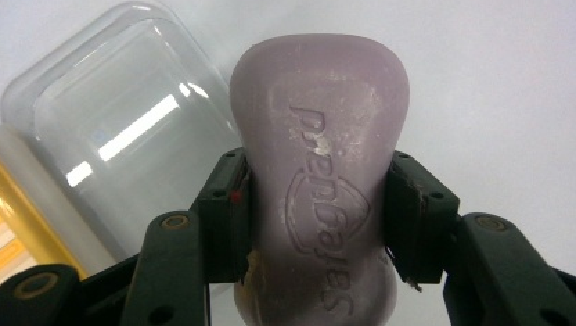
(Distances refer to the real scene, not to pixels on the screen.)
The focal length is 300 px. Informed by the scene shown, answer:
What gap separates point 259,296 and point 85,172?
0.128m

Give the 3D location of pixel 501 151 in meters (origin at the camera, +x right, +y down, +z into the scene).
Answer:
(0.115, -0.006, 0.160)

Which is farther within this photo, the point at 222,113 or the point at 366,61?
the point at 222,113

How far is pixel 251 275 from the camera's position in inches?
3.06

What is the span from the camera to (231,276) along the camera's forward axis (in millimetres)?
73

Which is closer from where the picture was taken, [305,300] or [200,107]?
[305,300]

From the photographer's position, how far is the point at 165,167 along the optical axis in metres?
0.155

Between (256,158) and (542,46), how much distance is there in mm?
178

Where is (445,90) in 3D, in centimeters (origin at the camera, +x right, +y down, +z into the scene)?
(8.3, -3.8, 15.9)

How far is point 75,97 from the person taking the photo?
15.3 centimetres

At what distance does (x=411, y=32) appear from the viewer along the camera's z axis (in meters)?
0.158

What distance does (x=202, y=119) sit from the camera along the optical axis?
0.508ft

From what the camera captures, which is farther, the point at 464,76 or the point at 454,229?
the point at 464,76

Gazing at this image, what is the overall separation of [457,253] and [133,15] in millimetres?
174

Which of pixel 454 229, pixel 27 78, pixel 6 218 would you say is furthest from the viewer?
pixel 27 78

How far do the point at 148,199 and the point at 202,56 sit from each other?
0.079 m

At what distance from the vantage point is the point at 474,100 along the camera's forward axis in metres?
0.159

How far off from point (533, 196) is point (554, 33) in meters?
0.087

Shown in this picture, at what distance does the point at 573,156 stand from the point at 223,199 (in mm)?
194

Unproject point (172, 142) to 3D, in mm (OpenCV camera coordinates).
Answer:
(-60, -11, 154)

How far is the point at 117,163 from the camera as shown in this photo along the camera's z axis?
15.4 cm

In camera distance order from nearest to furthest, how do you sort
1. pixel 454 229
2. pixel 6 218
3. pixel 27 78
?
pixel 454 229, pixel 6 218, pixel 27 78

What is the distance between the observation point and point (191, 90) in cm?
15.5
